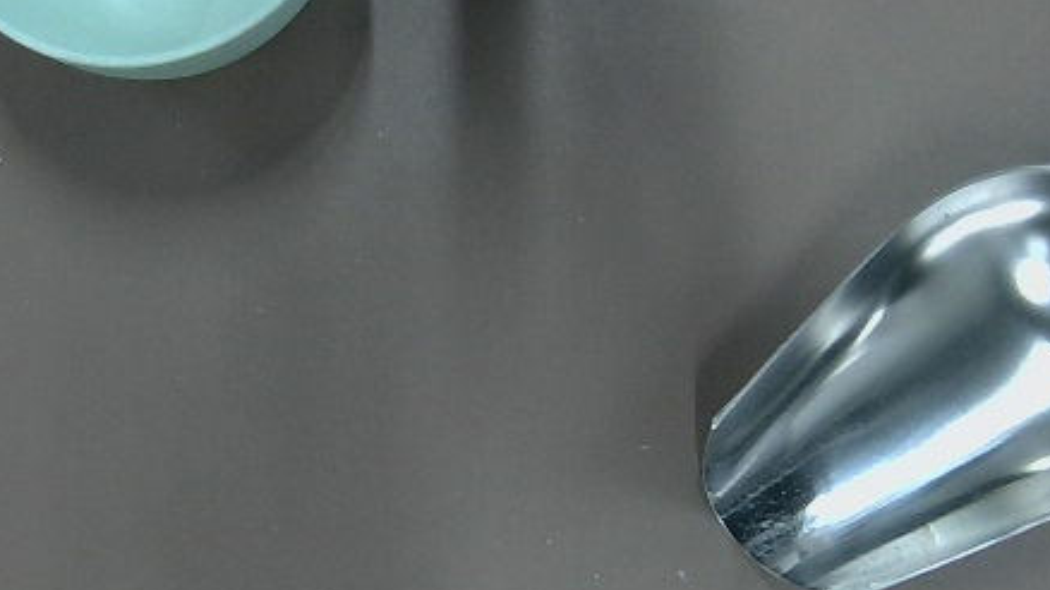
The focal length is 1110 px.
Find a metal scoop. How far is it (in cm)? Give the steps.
Pixel: (984, 382)
Endpoints: (885, 242), (1027, 526)
Size in the image = √((1027 - 885)² + (526 - 242)²) = 318 px
Physical size ≈ 9.4 cm
Distance from the camera = focal length · physical size / size in the image = 1110 · 9.4 / 318 = 32.8 cm
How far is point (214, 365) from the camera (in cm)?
37.3
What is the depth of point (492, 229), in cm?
36.8
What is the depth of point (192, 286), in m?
0.374
